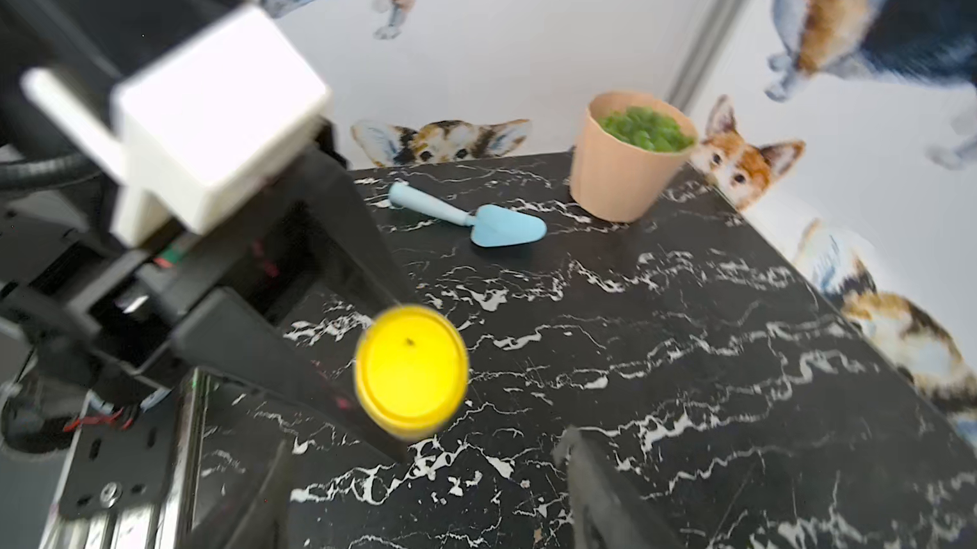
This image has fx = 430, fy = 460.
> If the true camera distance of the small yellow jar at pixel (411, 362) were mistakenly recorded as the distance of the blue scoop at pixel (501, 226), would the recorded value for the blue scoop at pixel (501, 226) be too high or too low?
too low
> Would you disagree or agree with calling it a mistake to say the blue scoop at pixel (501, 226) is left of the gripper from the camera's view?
agree
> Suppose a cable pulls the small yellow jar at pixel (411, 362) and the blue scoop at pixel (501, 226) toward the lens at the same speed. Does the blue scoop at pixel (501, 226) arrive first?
no
